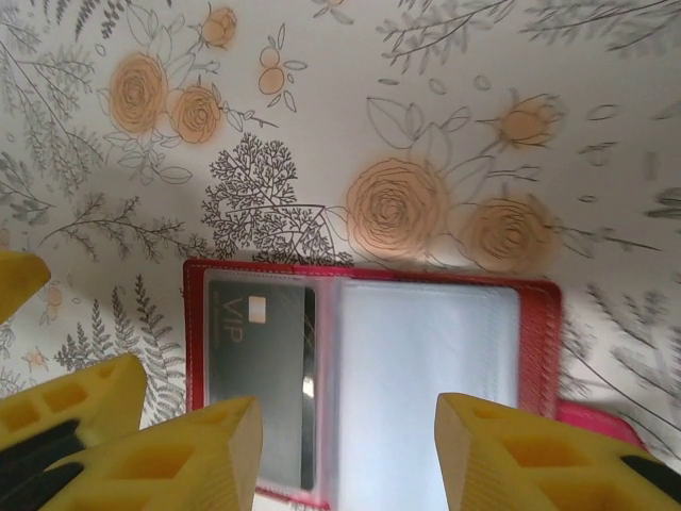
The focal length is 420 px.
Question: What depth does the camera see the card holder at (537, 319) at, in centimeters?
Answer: 14.2cm

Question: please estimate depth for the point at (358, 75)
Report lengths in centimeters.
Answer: 16.2cm

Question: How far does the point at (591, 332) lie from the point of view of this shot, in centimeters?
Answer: 13.6cm

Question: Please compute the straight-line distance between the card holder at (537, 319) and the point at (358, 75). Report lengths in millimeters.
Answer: 113mm

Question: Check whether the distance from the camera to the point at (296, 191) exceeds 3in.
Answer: yes

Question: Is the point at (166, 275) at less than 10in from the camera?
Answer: yes

